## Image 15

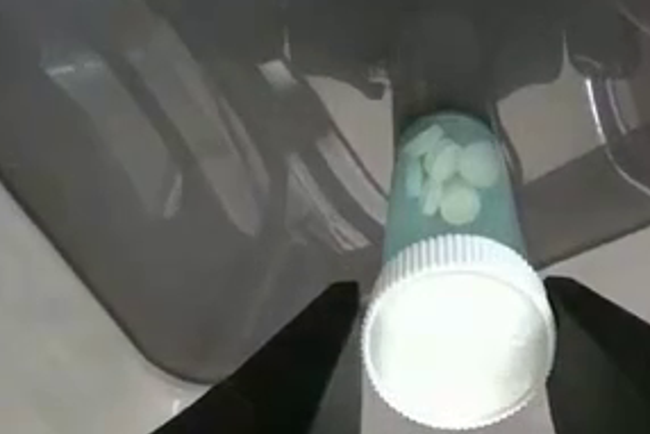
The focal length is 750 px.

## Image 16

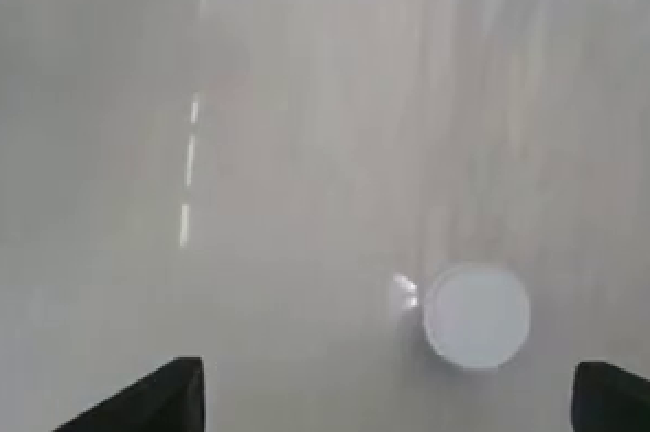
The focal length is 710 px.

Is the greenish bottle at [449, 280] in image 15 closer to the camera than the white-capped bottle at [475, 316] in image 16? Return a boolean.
True

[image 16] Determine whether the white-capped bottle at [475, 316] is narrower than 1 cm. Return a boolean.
False

